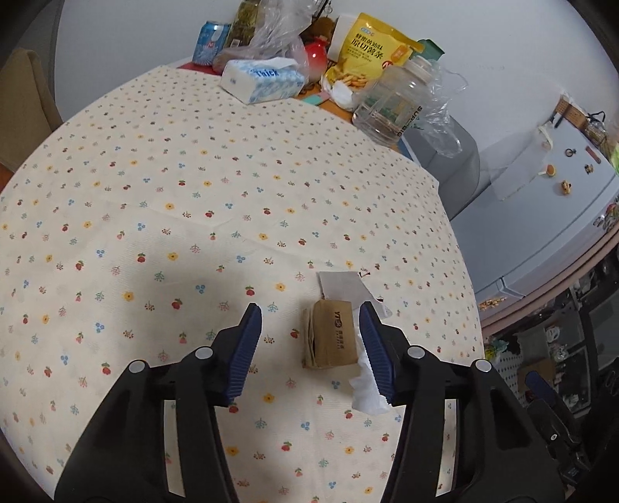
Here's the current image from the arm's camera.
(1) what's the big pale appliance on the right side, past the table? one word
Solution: fridge
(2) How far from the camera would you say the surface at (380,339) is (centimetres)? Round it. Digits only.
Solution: 9
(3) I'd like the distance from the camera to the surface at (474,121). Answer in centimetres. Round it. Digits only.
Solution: 77
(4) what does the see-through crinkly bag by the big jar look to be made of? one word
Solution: plastic
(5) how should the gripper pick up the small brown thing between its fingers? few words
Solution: gently, without crushing it
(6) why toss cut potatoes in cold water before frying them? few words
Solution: to rinse off surface starch
